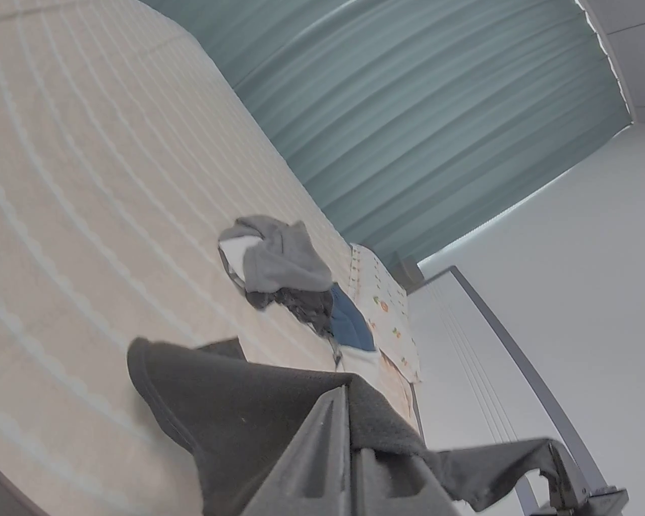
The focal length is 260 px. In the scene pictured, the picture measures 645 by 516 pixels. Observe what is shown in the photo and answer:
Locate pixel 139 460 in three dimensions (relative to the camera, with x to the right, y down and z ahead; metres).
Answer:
(-0.191, 0.202, 0.194)

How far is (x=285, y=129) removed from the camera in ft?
5.132

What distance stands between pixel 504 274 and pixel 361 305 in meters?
0.792

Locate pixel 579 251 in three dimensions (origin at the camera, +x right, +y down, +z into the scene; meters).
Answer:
(1.143, -0.031, 0.845)

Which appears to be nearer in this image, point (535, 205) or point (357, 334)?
point (357, 334)

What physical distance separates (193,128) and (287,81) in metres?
1.084

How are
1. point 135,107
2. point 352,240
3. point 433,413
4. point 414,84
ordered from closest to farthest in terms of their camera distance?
point 135,107 → point 433,413 → point 414,84 → point 352,240

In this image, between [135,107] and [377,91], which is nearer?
[135,107]

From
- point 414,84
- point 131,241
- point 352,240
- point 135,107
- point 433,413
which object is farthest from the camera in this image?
point 352,240

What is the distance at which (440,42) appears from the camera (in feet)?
3.996

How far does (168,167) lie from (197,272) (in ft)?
0.805

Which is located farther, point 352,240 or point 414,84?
point 352,240

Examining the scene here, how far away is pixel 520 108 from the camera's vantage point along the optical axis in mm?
1280

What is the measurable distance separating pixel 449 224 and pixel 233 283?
159.4 cm

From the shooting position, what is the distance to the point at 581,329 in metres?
0.611

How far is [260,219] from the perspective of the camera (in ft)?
1.989

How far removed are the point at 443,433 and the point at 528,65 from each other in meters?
2.127

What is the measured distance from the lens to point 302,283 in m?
0.558

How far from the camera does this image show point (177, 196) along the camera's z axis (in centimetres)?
47.4

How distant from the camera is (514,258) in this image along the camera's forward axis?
44.90 inches

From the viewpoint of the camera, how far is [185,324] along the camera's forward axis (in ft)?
1.150

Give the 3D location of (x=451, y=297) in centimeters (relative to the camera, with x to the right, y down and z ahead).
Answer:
(65.0, 20.1, 122.3)

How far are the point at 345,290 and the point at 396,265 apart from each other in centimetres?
89.7
